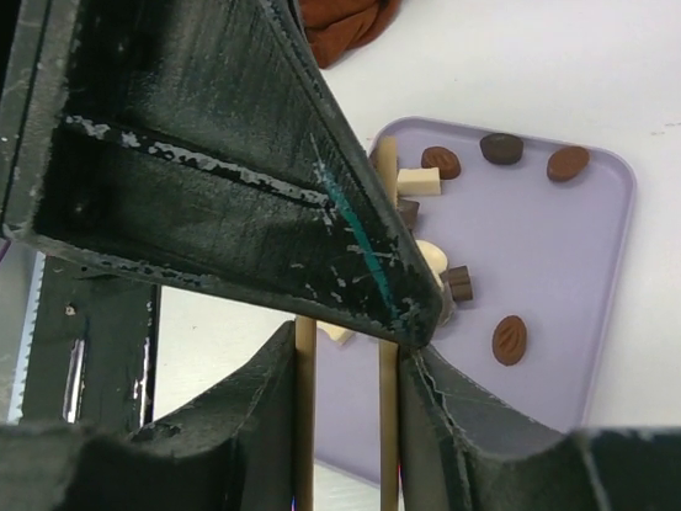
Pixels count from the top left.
A string stretched from the point at (537, 64) to the point at (190, 235) would measure 47 centimetres.
distance from the point at (351, 501) to the point at (201, 111) is roughly 33 centimetres
Measured in 3D, the distance from the point at (335, 133) to the point at (25, 356) is 48 centimetres.
Of the point at (335, 133) and the point at (351, 501), the one sitting further away is the point at (351, 501).
From the lens, the point at (201, 111) is about 10 centimetres away.
